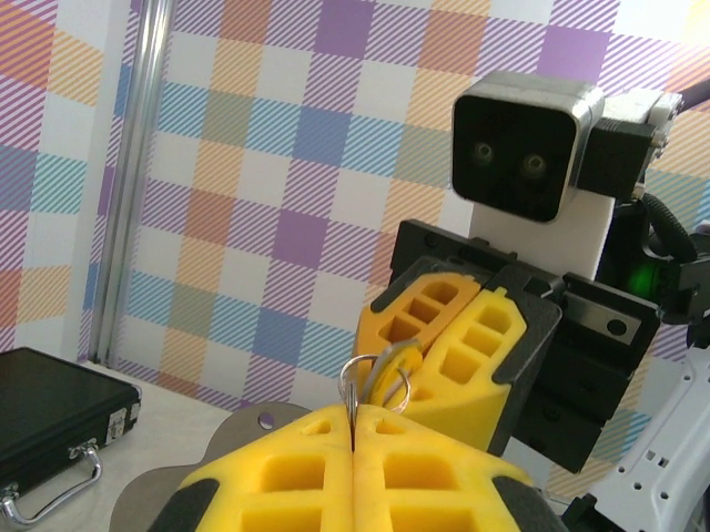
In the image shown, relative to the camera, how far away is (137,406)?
22.57 inches

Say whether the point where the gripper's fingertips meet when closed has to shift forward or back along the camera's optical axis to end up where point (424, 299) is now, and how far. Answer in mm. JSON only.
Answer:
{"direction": "forward", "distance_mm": 52}

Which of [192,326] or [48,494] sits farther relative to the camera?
[192,326]

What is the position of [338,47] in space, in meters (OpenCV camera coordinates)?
(-0.016, -0.361, 0.709)

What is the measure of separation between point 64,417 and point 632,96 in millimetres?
571

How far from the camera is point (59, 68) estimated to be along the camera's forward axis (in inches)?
24.79

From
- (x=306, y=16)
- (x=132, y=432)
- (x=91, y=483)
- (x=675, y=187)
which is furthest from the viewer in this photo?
(x=306, y=16)

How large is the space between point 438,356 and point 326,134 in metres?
0.650

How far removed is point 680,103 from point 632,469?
0.349m

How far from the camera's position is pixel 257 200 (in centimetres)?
76.0

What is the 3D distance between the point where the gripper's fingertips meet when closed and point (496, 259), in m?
0.099

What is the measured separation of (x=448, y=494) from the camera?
2.38 inches

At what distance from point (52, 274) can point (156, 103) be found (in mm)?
346

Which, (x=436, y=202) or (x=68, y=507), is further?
(x=436, y=202)

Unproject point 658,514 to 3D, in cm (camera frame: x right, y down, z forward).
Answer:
(24.4, 19.5, 34.1)

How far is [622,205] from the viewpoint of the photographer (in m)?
0.237

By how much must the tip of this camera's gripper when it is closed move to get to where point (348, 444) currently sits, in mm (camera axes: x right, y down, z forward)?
(-1, -5, -19)

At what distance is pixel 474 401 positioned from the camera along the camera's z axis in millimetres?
115

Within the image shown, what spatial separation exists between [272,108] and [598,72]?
50.9 cm

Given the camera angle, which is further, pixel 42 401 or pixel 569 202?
pixel 42 401

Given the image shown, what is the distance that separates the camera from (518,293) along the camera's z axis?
145 millimetres

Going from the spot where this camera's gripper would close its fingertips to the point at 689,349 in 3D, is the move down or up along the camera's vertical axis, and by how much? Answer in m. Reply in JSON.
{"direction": "down", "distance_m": 0.045}

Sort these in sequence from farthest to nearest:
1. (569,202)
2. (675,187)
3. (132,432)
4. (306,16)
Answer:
(306,16) → (675,187) → (132,432) → (569,202)

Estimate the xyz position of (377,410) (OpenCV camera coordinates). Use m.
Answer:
(0.006, 0.029, 0.087)

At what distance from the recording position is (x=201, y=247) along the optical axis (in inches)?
31.07

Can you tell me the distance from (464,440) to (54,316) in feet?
2.631

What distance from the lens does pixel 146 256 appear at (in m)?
0.813
